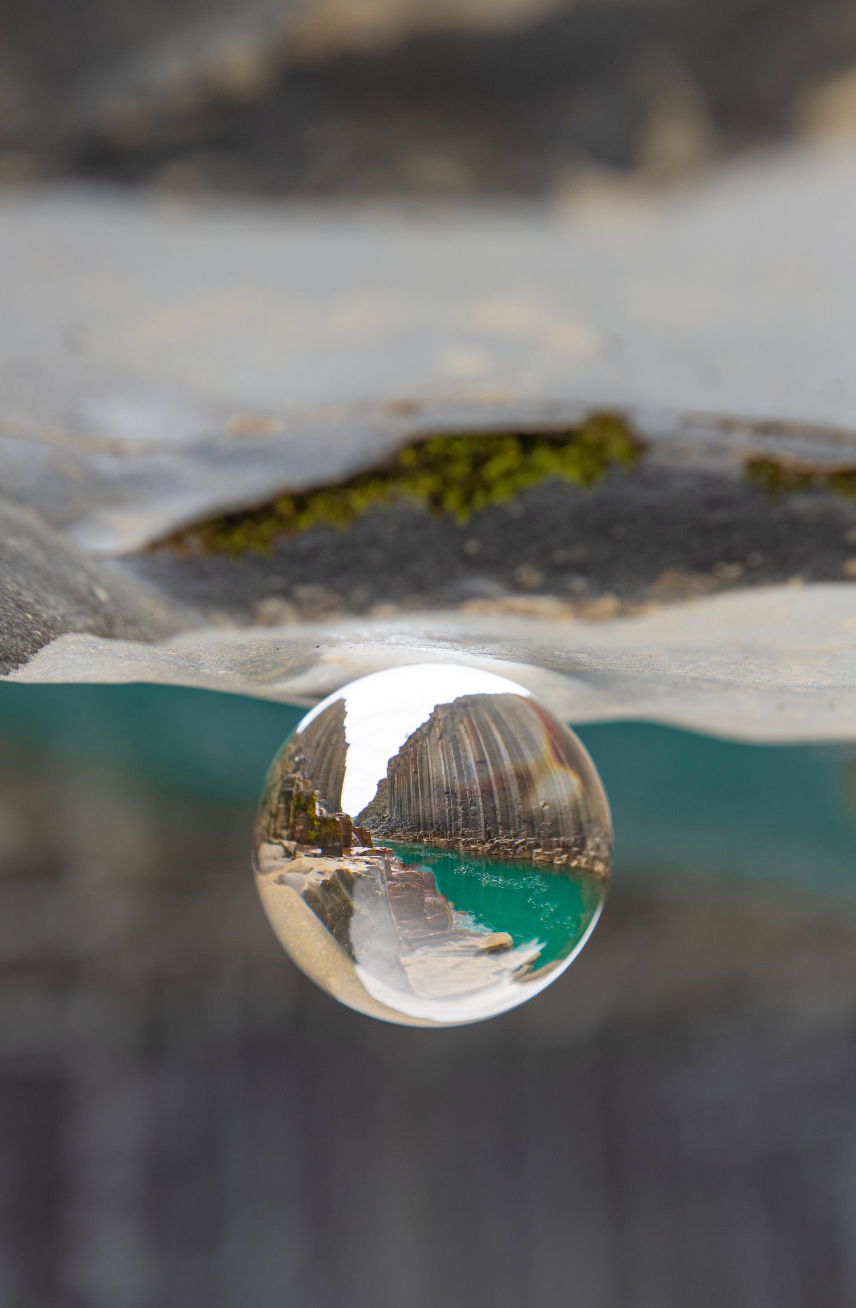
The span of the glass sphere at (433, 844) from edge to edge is 80 millimeters.
